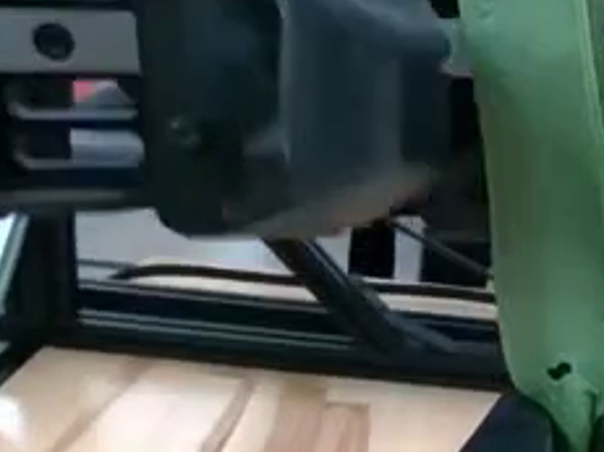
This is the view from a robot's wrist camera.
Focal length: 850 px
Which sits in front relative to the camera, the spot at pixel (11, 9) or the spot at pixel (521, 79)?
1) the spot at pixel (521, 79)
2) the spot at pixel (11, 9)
1
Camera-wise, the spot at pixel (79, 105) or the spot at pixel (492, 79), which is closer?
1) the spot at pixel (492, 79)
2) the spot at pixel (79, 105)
1
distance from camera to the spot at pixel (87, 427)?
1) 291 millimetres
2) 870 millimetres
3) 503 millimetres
3
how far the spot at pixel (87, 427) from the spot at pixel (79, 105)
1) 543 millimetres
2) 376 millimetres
2
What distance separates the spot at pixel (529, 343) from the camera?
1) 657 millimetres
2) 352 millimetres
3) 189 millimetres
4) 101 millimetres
4
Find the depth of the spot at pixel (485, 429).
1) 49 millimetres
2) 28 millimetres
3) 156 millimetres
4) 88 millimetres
4
